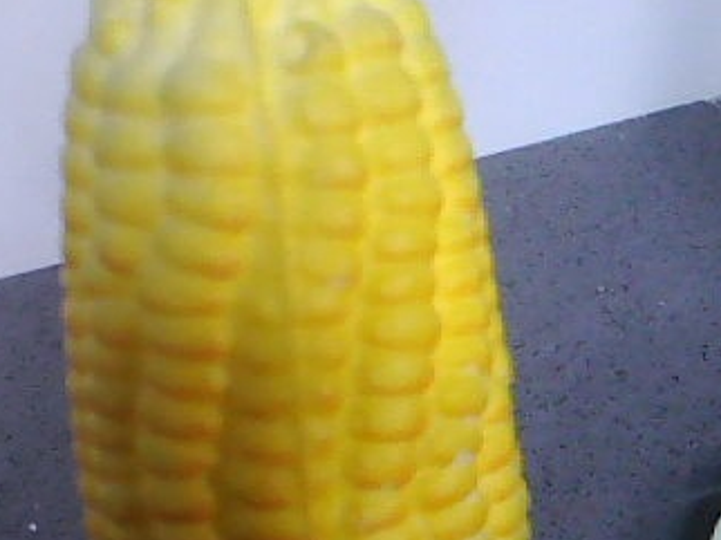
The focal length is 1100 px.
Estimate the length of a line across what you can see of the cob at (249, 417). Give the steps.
Physical size ~ 4.0 cm
Edges: (74, 434), (509, 394)
Apparent size = sqrt((509 - 74)**2 + (434 - 394)**2) = 437 px
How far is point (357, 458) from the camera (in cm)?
9.3
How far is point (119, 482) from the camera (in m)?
0.097
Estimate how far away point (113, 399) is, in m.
0.095
